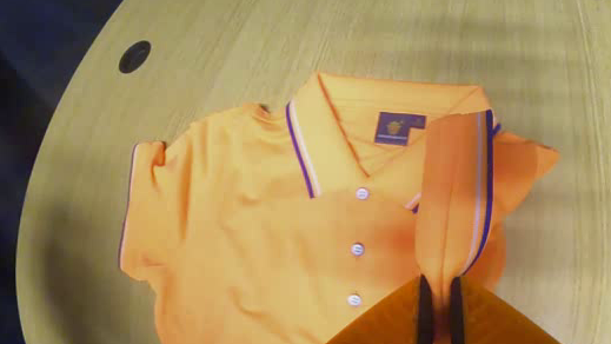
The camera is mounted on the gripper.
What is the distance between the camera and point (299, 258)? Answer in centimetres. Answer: The depth is 28.1 cm.
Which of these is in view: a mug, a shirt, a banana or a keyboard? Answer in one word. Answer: Shirt
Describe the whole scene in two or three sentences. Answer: An orange polo shirt with striped trim lies on a light wood-grain table with a rounded edge. Orange gripper fingers with dark tips reach in from the bottom and appear to be holding a striped-edged part of the shirt. A small dark round fitting is set into the table at the upper left.
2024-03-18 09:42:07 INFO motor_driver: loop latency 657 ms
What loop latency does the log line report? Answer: The log line reports a loop latency of 657 ms.
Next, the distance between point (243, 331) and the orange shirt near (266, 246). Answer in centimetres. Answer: About 8.1 cm apart.
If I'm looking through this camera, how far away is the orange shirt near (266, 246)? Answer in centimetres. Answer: Maybe 29.3 cm.
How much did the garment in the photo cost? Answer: I can't tell what the garment cost from a photo.
